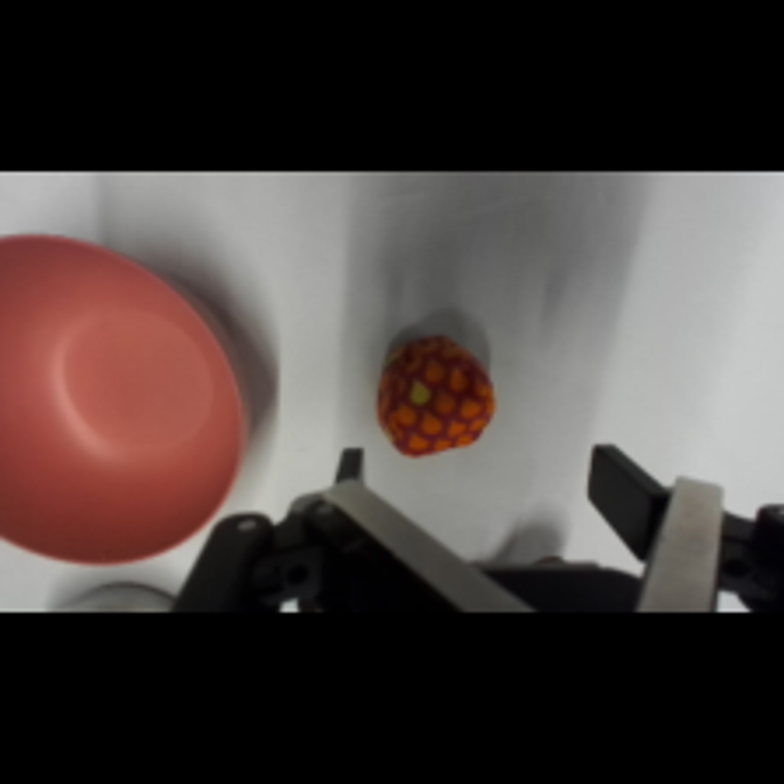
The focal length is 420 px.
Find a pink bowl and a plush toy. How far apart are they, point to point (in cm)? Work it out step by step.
Pink bowl: pixel (124, 418), depth ≈ 26.8 cm
Plush toy: pixel (435, 397), depth ≈ 20.8 cm
Gap across the image ≈ 19.2 cm
Depth gap = 26.8 - 20.8 = 6.0 cm
Total distance = sqrt(gap across the image^2 + depth gap^2) = sqrt(19.2^2 + 6.0^2) = 20.1 cm
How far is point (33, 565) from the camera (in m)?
0.302
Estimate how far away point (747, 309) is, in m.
0.252
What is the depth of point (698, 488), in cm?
10.5
